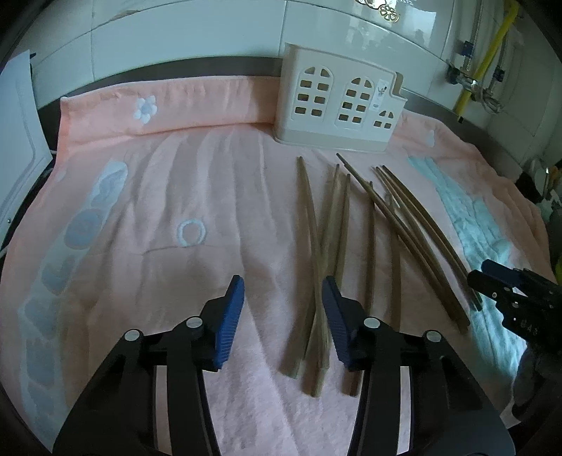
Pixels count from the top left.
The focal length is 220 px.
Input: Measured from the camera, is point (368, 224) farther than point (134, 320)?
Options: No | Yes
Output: Yes
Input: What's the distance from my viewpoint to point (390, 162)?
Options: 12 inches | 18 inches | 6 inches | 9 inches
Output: 12 inches
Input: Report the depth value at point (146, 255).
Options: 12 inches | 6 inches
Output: 6 inches
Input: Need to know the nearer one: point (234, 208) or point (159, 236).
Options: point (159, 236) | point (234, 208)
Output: point (159, 236)
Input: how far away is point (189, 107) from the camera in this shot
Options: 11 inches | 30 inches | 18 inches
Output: 11 inches
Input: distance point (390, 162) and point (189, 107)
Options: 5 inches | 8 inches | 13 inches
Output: 13 inches
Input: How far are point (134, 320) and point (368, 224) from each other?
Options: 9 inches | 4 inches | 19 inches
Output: 9 inches
